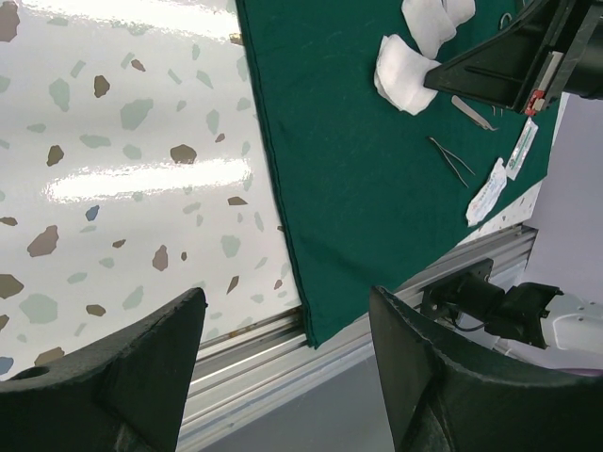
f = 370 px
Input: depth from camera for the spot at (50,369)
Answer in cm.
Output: ~7.3 cm.
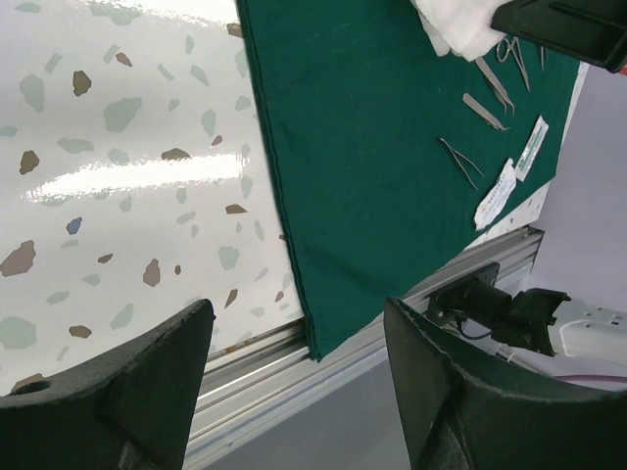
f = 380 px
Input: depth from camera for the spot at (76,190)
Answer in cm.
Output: ~21.2 cm.
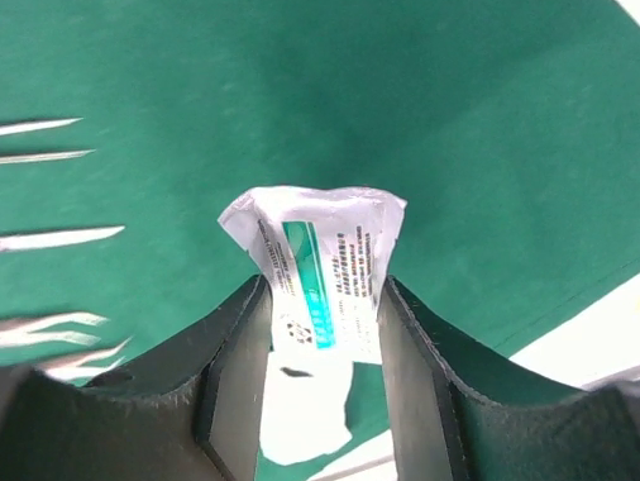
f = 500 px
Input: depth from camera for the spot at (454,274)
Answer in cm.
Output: ~20.9 cm.
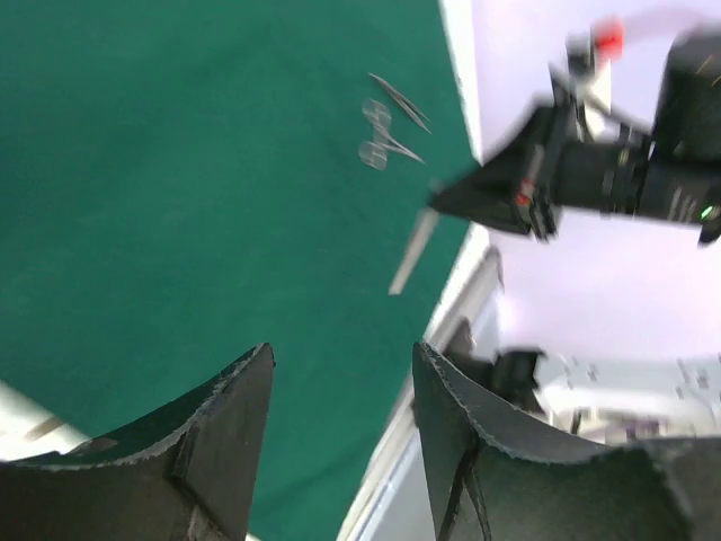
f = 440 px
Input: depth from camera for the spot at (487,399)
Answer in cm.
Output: ~9.5 cm.
